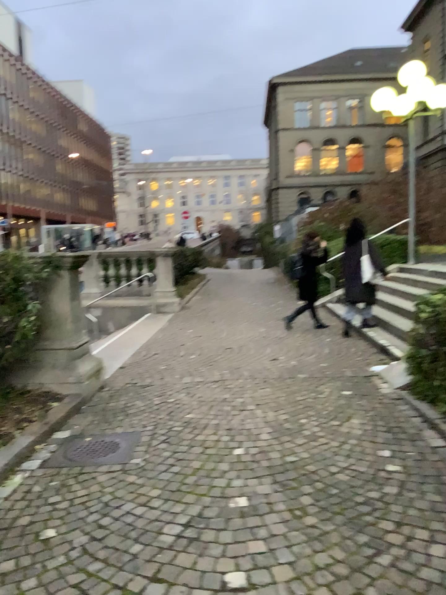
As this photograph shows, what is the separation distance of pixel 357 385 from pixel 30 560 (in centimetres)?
339

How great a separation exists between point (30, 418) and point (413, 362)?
3.42 meters

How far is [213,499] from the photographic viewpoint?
109 inches

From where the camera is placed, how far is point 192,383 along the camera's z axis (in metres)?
4.98

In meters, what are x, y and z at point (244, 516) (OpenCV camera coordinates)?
(0.12, 1.20, 2.59)

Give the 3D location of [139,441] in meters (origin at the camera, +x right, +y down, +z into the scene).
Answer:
(-0.62, 1.13, 3.64)

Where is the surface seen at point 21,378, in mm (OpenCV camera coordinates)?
(-1971, 861, 4762)

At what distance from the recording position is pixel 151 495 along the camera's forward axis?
2.87 meters

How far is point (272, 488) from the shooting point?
287cm

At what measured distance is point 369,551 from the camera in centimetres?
223

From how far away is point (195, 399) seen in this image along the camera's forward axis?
14.9 feet

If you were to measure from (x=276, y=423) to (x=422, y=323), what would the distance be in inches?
67.4

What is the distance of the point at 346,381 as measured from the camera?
4.98m

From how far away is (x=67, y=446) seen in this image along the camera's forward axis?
3.62 m

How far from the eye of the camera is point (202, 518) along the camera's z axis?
259 centimetres

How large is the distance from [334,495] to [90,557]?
1345mm

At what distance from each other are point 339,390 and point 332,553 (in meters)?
2.56
